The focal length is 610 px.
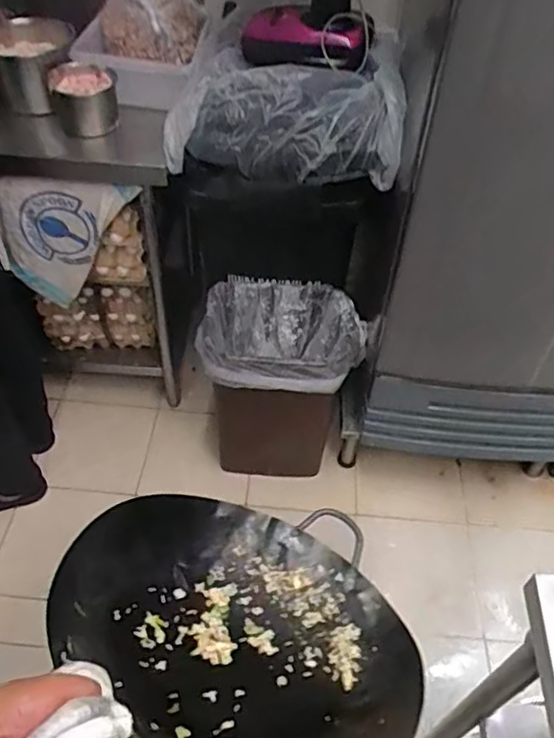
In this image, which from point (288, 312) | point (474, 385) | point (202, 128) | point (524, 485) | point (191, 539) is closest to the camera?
point (191, 539)

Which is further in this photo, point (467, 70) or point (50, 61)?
point (50, 61)

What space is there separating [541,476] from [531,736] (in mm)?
1010

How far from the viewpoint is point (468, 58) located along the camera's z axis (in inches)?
34.38

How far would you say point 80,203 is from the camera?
4.253ft

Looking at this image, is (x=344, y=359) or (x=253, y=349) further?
(x=253, y=349)

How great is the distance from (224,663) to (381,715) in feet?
0.67

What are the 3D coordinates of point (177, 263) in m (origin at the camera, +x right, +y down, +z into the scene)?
(-0.251, -0.265, 1.537)

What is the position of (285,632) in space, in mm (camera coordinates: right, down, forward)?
(11, 366, 843)

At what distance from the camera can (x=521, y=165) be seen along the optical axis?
1003 mm

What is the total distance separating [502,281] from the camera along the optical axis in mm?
1144

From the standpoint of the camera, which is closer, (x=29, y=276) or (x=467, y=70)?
(x=467, y=70)

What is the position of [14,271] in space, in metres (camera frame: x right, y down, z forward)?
(-0.611, -0.227, 1.422)

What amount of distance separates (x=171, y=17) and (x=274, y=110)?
43.4 centimetres

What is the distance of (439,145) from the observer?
97.5 centimetres

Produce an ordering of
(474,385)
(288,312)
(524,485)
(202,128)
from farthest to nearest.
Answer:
(524,485) → (288,312) → (474,385) → (202,128)

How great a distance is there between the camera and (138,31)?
1.30 meters

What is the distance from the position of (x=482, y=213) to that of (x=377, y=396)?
0.49 metres

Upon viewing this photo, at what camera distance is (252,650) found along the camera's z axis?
2.626ft

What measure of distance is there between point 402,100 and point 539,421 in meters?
0.78

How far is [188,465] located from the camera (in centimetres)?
174.3

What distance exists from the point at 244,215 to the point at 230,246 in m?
0.12

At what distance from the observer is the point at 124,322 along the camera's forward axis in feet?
5.75
